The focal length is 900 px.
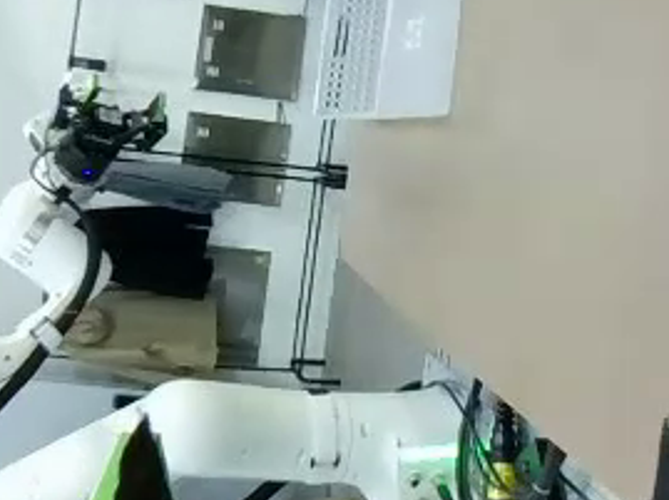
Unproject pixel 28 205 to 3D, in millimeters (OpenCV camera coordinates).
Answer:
(-407, -54, 1158)

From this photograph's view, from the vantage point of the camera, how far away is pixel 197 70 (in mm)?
4044

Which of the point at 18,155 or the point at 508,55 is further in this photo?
the point at 18,155

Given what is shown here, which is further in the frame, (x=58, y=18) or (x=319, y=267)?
(x=319, y=267)

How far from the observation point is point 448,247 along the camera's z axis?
80.2 cm

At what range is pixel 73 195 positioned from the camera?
3.782 ft

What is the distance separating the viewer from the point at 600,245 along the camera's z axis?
55.0 centimetres

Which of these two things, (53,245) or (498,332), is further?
(53,245)

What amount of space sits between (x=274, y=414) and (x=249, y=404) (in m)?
0.030

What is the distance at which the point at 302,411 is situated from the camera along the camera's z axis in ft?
3.293

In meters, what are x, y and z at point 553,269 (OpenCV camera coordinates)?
(0.150, 0.015, 0.610)

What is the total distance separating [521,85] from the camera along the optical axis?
0.679 m

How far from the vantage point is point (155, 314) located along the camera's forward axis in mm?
3976

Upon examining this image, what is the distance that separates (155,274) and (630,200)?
3595 mm

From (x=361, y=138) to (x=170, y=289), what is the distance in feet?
9.820

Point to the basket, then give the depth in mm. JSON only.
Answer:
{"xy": [396, 11], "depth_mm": 790}

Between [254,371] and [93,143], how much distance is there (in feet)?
10.569

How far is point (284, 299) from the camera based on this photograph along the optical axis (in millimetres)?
4261
